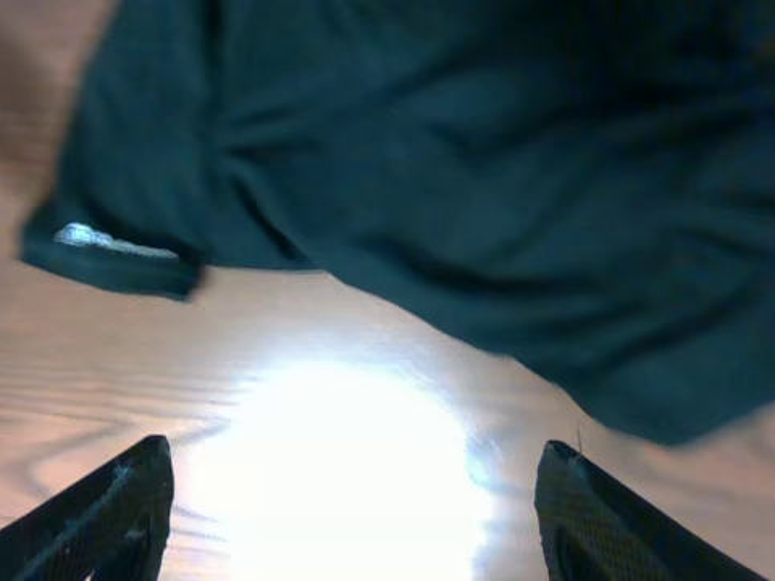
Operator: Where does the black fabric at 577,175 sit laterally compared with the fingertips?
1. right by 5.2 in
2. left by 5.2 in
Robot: 1
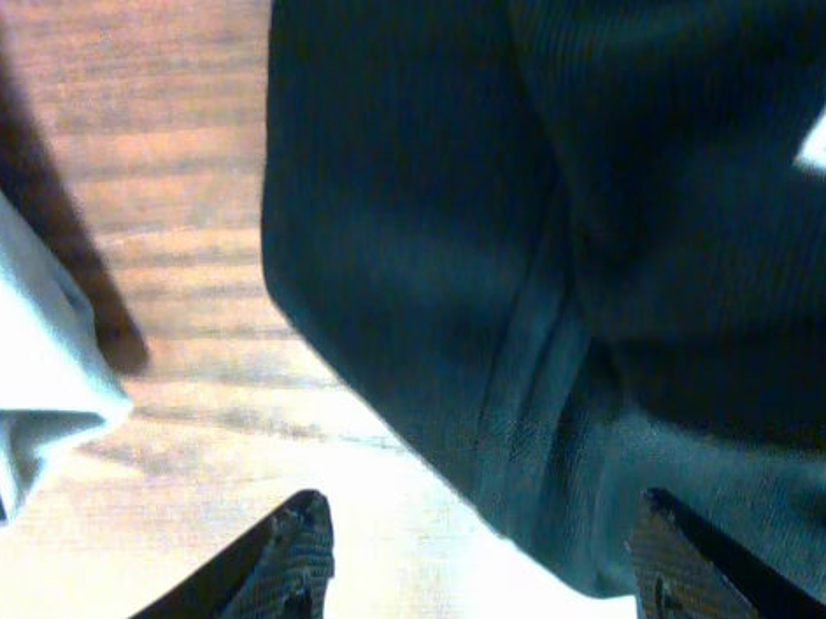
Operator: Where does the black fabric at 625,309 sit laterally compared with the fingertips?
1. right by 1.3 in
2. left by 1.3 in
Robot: 1
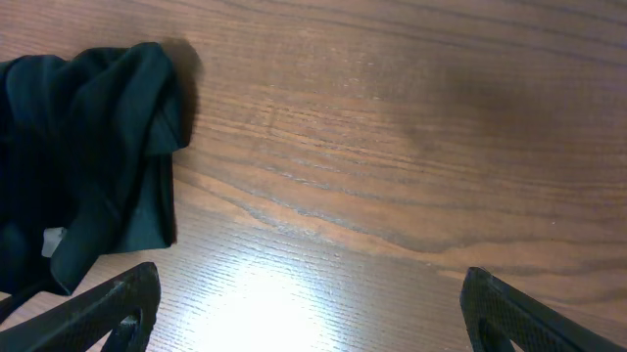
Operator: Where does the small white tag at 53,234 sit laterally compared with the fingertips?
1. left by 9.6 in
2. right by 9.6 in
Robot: 1
